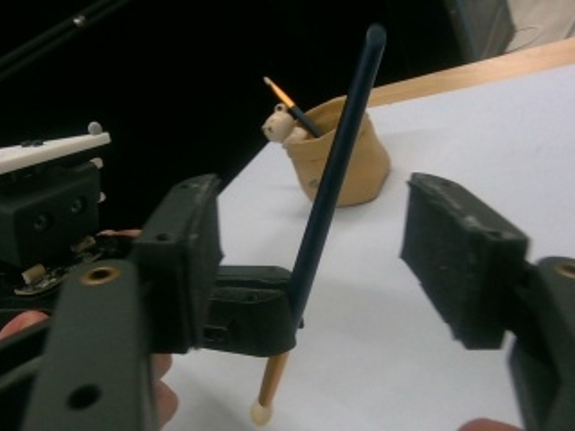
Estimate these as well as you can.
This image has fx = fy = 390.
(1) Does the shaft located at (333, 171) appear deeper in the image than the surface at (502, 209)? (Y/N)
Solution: N.
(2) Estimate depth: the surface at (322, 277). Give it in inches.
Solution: 12.1 inches.
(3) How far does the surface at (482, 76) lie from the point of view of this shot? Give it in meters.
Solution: 0.447 meters.
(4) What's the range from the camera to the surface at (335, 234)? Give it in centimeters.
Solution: 33.9 centimeters.
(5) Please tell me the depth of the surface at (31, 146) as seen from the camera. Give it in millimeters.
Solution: 165 millimeters.
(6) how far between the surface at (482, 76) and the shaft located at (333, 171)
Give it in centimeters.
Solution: 41.5 centimeters.
